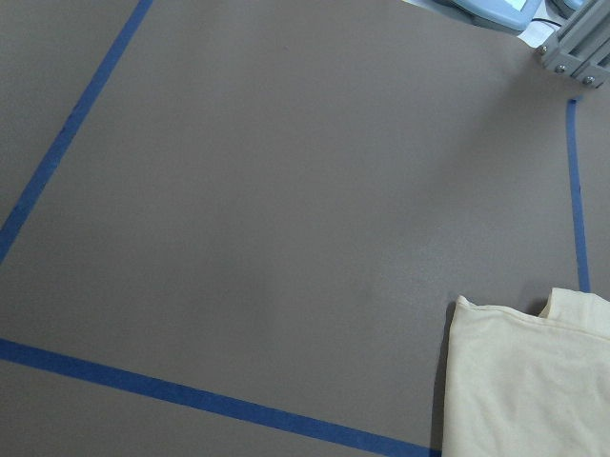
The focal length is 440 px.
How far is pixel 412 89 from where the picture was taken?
387 mm

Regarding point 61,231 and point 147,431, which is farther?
point 61,231

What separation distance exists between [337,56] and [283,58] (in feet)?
0.161

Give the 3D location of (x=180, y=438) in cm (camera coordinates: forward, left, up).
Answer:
(23.6, 6.7, -11.1)

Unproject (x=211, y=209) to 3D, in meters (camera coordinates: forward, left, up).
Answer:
(0.296, 0.063, 0.014)

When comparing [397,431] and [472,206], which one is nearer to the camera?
[397,431]

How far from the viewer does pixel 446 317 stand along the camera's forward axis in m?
0.303

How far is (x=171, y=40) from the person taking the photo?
0.348 metres

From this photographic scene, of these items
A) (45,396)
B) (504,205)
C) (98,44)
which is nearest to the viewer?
(45,396)

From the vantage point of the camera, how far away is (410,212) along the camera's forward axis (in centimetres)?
33.2

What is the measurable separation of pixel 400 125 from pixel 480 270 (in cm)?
13.4

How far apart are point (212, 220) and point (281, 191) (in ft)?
0.176

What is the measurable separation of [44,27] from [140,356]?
0.255 metres

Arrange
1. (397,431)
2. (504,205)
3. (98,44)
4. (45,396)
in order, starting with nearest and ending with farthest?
(45,396), (397,431), (98,44), (504,205)

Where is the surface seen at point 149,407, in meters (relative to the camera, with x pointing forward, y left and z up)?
(0.239, 0.084, -0.095)

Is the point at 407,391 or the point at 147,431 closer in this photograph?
the point at 147,431

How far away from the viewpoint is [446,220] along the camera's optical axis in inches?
13.26

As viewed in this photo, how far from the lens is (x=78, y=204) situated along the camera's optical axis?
0.276 meters

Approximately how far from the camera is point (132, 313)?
25.7 cm

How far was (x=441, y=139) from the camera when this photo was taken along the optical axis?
0.370 metres

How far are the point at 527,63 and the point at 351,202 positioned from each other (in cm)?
26.6

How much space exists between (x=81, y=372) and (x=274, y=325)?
0.109 meters

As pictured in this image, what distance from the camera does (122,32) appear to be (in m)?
0.340
